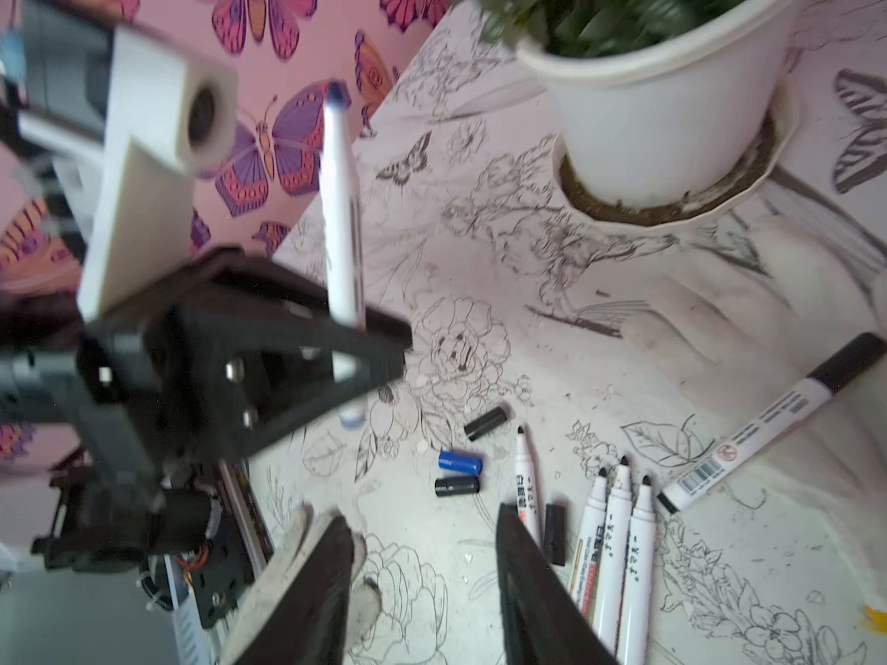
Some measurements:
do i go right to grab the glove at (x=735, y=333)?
yes
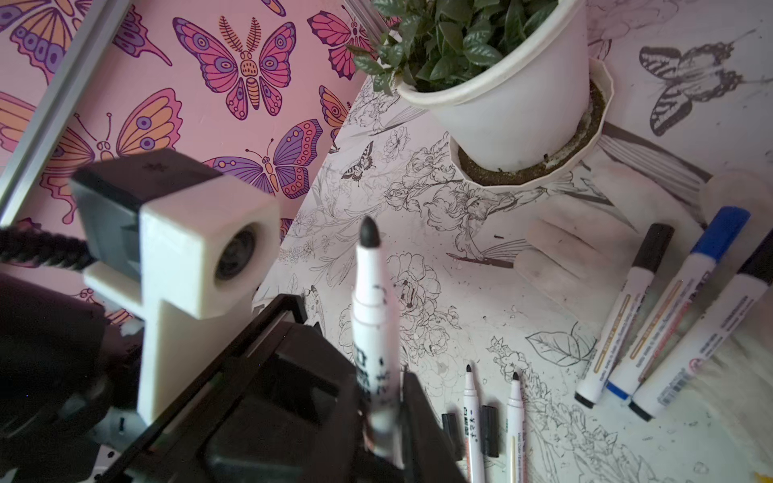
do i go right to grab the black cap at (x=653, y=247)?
yes
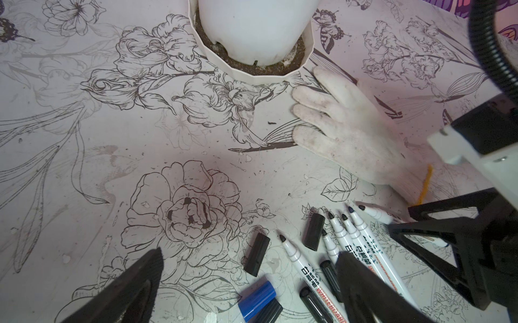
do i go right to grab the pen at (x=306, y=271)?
yes
